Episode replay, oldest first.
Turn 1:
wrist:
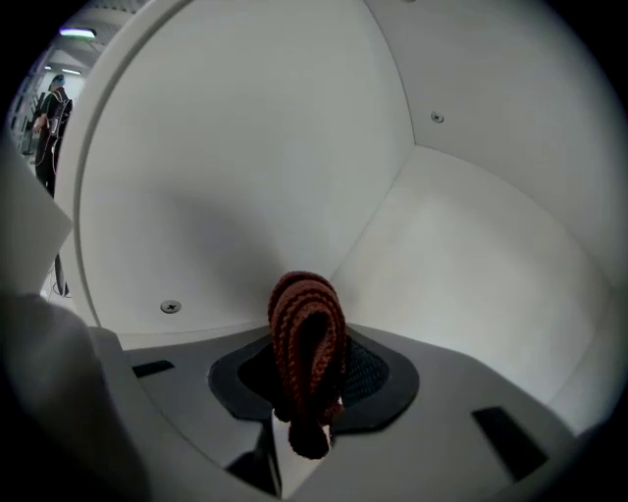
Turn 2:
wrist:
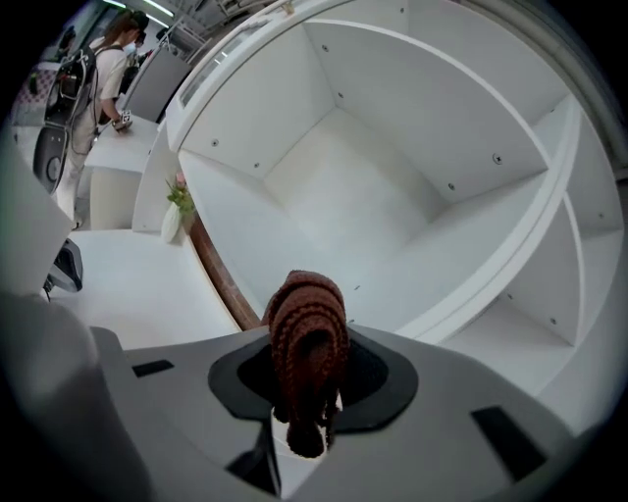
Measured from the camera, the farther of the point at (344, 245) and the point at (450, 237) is the point at (344, 245).
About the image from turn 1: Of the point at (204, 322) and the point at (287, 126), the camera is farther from the point at (204, 322).
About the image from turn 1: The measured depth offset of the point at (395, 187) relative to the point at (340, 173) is 6.2 centimeters.
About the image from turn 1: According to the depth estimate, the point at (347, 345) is 8.1 centimeters from the camera.
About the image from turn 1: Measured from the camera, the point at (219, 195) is 6.7 centimeters away.
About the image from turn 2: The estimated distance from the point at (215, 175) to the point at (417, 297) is 34.8 centimeters.
